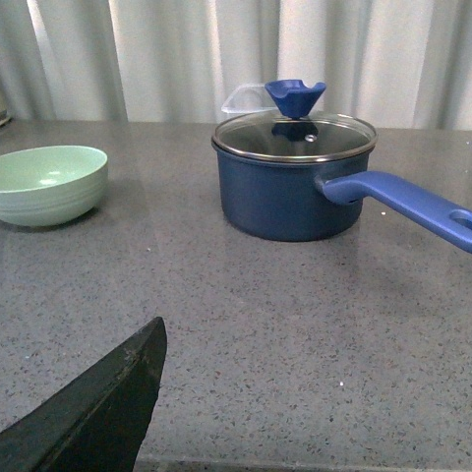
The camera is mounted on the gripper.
Prompt: From the camera's view, is it false that the long blue handle near <467, 230> is to the left of the gripper?
Response: yes

Prompt: Relative to the long blue handle near <467, 230>, does the gripper go away from or toward it when sliding slightly left in the camera's view?
Response: away from

